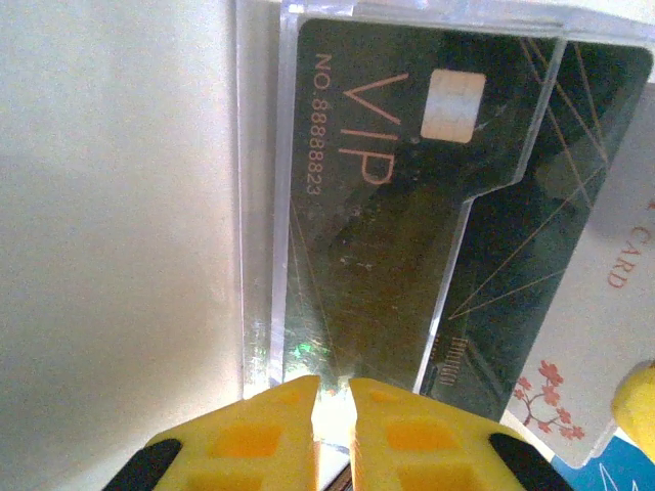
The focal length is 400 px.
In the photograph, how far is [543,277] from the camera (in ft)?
0.273

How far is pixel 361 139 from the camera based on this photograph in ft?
0.228

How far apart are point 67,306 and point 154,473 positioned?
0.092ft

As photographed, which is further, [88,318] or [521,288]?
[521,288]

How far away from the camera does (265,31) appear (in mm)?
70

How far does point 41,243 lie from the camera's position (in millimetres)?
55

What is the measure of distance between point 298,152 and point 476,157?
3.1cm

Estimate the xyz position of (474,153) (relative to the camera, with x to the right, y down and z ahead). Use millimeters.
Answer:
(26, -16, 70)

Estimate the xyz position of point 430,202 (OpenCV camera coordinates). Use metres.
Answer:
(0.019, -0.008, 0.075)

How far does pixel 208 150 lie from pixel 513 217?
58 millimetres

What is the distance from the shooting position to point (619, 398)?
0.085 meters

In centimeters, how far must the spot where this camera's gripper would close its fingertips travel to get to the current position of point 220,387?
2.8

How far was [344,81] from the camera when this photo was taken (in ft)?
0.214

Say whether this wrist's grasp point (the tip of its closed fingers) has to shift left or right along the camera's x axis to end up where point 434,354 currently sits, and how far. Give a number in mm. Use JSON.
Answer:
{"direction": "right", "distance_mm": 23}

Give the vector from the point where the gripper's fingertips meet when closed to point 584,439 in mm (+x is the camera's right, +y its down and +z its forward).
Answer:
(59, 11, 0)

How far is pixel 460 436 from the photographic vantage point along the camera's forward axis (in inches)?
2.48

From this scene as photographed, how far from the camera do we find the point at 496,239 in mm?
79

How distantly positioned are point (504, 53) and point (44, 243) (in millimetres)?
73

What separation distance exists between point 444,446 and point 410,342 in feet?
0.088

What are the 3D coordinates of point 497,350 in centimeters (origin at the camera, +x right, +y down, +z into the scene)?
(3.9, 2.4, 9.2)

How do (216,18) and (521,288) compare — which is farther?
(521,288)

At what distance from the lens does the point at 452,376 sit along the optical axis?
96 millimetres

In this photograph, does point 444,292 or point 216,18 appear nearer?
point 216,18

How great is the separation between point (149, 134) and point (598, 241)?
88 mm
